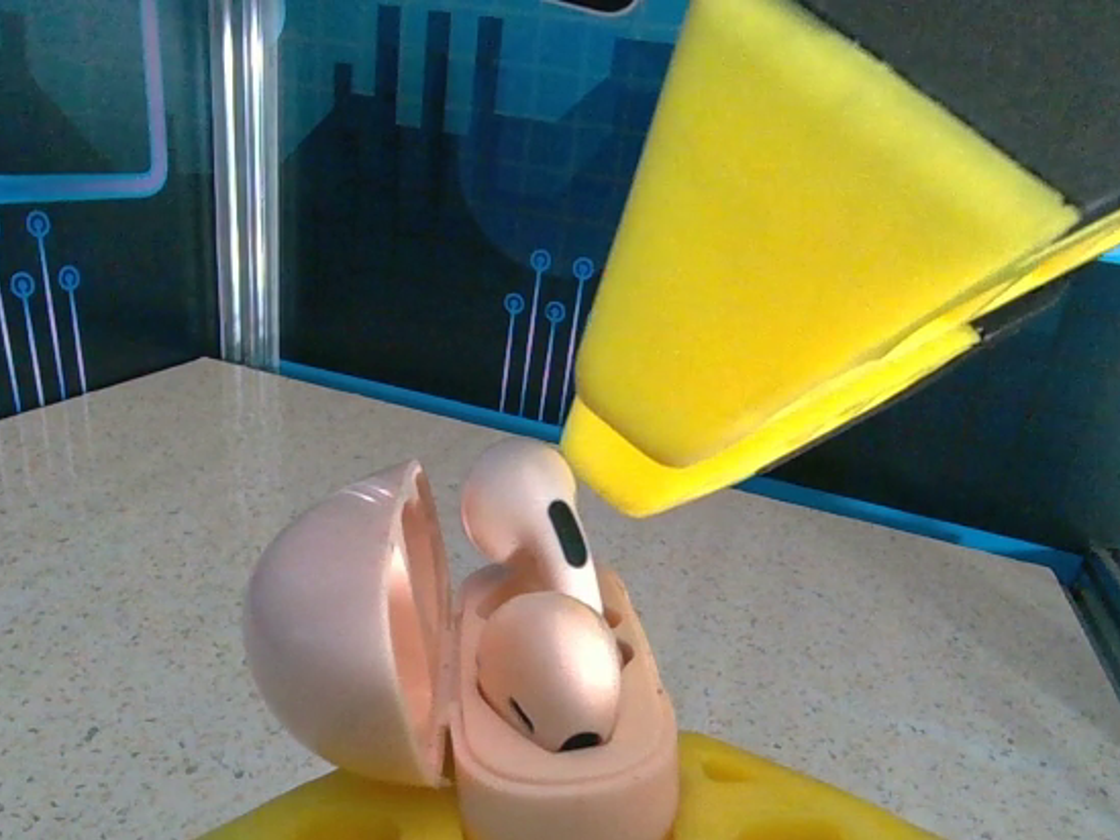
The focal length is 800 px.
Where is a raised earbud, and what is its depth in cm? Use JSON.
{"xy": [525, 514], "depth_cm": 8.9}
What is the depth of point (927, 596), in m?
0.48
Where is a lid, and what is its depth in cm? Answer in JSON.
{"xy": [335, 633], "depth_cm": 6.3}
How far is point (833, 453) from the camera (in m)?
0.62
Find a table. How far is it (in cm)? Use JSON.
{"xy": [90, 531], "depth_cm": 42.7}
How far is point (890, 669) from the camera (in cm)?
40.6
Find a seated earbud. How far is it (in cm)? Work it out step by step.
Location: (543, 690)
Opposite edges: (549, 592), (549, 749)
Apparent size = 749 - 592 = 157 px
Real size ~ 1.4 cm
Depth = focal length * real size / apparent size = 800 * 1.4 / 157 = 7.1 cm
